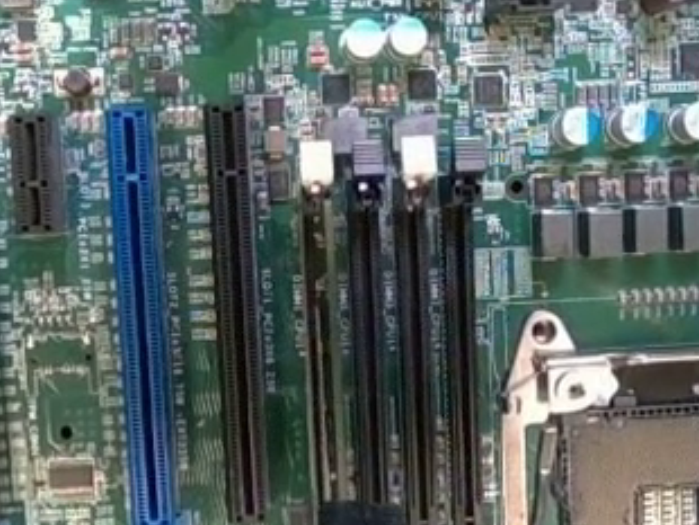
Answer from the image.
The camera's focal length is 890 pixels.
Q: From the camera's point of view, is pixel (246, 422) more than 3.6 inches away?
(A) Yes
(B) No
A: A
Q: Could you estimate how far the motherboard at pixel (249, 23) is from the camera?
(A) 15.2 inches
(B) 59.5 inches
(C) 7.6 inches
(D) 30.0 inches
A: C
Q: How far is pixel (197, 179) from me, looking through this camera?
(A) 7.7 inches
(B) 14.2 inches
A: A
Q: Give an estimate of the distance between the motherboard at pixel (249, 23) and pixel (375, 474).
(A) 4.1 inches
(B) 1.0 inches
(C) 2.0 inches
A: A
